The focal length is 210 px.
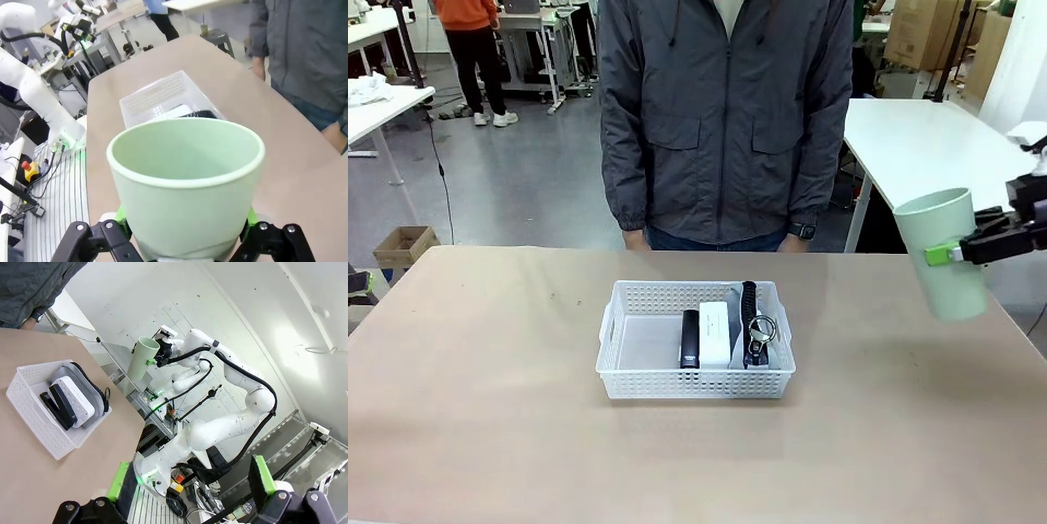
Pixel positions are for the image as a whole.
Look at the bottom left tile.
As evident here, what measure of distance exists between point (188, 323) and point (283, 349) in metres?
1.67

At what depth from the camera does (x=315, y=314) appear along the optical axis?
6.236 feet

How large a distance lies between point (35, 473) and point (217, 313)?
12.265 ft

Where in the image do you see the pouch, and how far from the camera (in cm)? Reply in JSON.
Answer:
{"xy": [96, 392], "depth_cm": 57.0}

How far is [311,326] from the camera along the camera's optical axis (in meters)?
2.10

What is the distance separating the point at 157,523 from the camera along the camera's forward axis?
76.3cm

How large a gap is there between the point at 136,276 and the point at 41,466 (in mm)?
3888

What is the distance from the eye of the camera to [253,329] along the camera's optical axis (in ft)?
11.30

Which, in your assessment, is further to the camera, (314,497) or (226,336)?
(226,336)

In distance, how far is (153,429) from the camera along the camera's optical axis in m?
2.37

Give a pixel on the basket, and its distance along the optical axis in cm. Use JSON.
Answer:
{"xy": [29, 409], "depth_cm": 36.8}

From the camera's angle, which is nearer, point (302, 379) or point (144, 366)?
point (144, 366)

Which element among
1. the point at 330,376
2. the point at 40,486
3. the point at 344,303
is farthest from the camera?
the point at 330,376

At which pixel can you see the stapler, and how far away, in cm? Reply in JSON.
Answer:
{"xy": [54, 404], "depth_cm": 48.5}

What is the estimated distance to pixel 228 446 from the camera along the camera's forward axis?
3.67 m

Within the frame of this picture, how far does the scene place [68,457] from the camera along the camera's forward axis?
433mm

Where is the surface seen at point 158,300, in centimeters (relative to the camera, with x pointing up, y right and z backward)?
(166.5, -28.2, -359.2)

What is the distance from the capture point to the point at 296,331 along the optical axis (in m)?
2.42

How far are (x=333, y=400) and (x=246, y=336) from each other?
72.18 inches

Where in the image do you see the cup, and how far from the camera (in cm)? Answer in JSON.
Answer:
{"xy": [142, 358], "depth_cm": 75.7}

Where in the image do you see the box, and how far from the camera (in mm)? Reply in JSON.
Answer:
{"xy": [77, 397], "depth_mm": 512}

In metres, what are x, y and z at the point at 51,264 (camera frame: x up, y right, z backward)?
(0.379, -0.359, -0.466)
